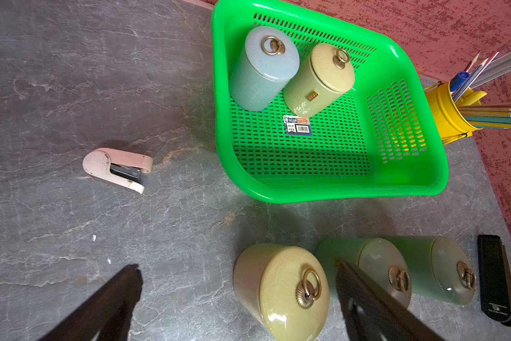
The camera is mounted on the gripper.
Input: Find the left/right offset of the label at (296, 124) relative to the tips of the gripper. Give it in centimeters. No need to be exact.
Output: 10 centimeters to the right or so.
Input: Tell me the sideways offset of the pink stapler at (116, 168) relative to the end effector. Give it in centimeters. No need to be exact.
Output: 14 centimeters to the left or so.
Input: How far does the hand have to reach forward to get level with the pink stapler at (116, 168), in centimeters? No need to be exact.
Output: It's 14 centimeters.
Input: remaining gripper advance to the label at (296, 124), in centimeters? No need to be exact.
Output: Around 29 centimeters forward.
